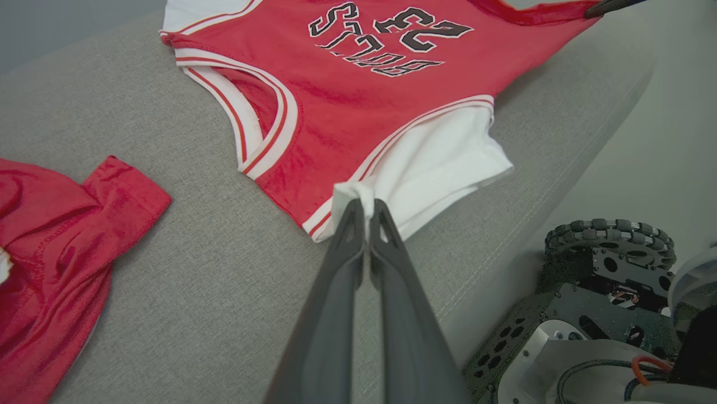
dist the spot at 478,231 to the spot at 454,31, in cm?
approximately 24.6 centimetres

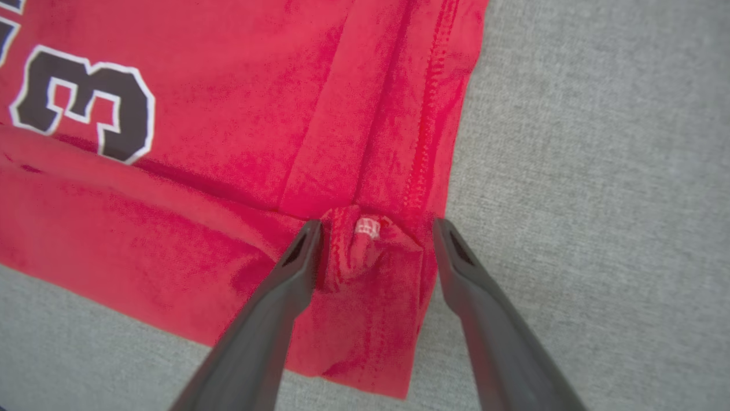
dist the spot at 316,377 to the spot at 442,240, in cm?
approximately 8.0 centimetres

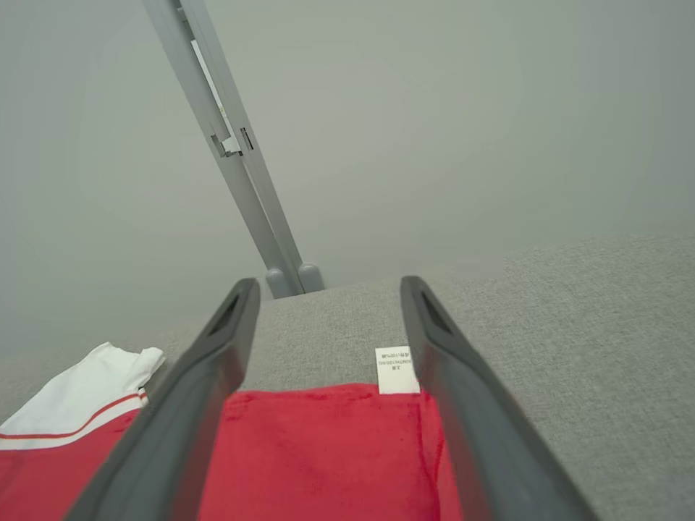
dist the spot at 9,57 to the spot at 633,195, in cm?
approximately 102.1 centimetres

